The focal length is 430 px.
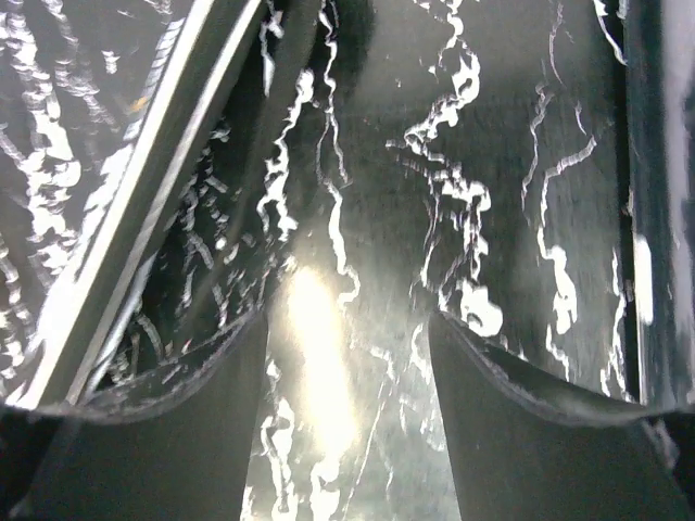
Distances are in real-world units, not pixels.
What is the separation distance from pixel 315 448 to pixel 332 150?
22.9 cm

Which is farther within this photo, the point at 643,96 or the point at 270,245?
the point at 270,245

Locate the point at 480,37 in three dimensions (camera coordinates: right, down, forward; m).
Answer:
(0.078, -0.138, 0.255)

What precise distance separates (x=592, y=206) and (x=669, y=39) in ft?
0.301

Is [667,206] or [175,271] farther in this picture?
[175,271]

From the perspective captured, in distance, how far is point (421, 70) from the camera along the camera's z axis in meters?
0.267

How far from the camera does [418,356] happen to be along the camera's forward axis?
0.300 metres

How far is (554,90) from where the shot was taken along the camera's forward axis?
0.822 ft

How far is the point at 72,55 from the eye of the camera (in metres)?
0.329

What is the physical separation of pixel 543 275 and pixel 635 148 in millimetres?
87

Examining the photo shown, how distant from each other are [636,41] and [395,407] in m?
0.267

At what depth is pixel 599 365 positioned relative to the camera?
0.270 metres

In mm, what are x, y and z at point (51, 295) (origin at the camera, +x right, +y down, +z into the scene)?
(-269, 27, 377)

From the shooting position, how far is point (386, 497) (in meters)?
0.327

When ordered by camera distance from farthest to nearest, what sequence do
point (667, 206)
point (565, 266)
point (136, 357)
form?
point (136, 357), point (565, 266), point (667, 206)

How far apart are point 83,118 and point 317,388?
28.3 centimetres

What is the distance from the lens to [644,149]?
0.218 meters

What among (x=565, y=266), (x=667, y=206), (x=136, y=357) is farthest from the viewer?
(x=136, y=357)

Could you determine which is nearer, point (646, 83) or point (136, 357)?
point (646, 83)

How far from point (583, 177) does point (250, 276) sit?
0.235 metres

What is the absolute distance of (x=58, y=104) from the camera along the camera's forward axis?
340mm

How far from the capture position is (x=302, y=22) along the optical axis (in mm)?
280

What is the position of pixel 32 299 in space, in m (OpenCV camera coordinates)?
(-0.292, 0.031, 0.383)
